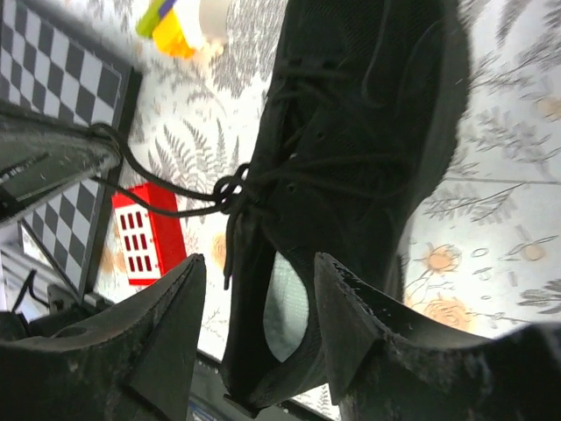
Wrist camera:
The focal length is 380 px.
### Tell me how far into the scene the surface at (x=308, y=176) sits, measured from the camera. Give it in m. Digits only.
0.183

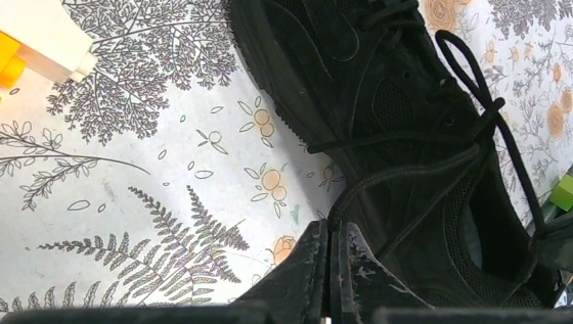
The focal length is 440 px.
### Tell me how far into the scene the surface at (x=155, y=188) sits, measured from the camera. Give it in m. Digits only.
0.226

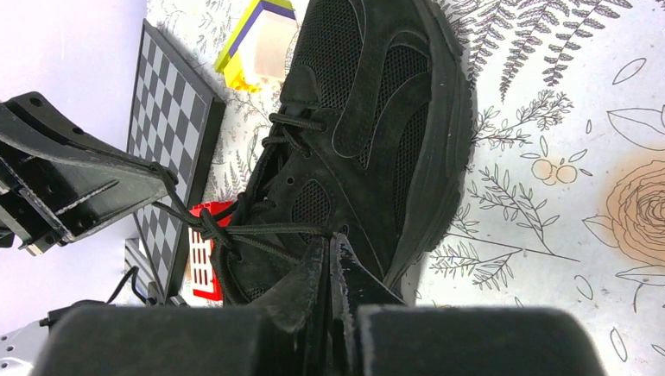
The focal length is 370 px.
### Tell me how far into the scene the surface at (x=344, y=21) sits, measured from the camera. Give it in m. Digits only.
0.183

